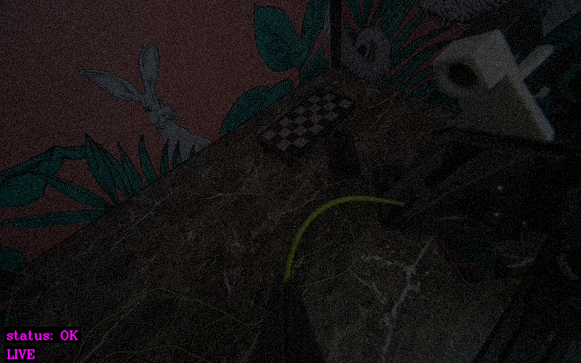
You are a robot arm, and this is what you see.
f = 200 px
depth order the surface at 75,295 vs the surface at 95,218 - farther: surface at 95,218
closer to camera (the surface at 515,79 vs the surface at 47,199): surface at 515,79
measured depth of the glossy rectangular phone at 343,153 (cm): 52.3
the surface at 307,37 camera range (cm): 73.8
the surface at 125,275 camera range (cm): 44.6
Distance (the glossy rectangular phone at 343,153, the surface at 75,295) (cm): 67.4
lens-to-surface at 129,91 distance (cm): 50.0
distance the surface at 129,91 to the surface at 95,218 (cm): 36.5
